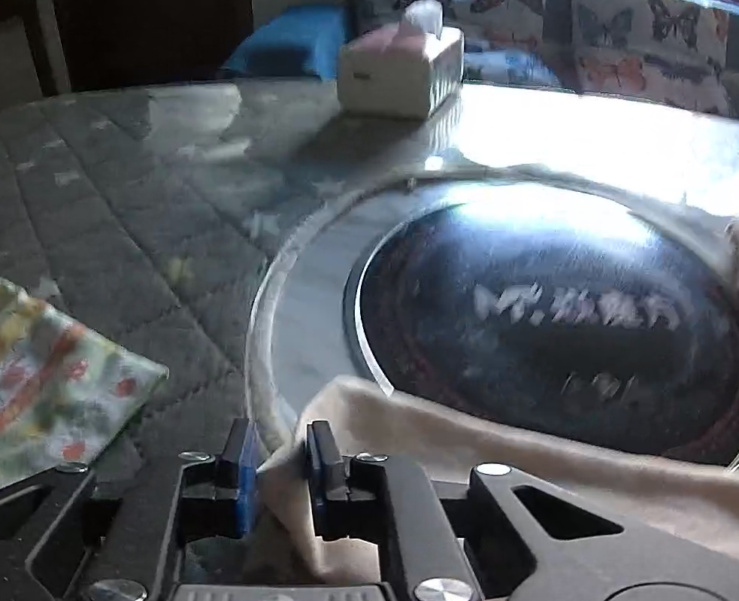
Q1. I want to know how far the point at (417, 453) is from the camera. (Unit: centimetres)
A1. Around 18.4 centimetres

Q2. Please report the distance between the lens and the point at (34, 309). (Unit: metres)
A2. Around 0.241 metres

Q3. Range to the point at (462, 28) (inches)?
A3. Around 61.6 inches

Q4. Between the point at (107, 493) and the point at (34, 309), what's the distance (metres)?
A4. Around 0.201 metres

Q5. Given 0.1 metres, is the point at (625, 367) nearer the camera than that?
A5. No

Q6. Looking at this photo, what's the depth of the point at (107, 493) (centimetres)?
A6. Around 8.2 centimetres

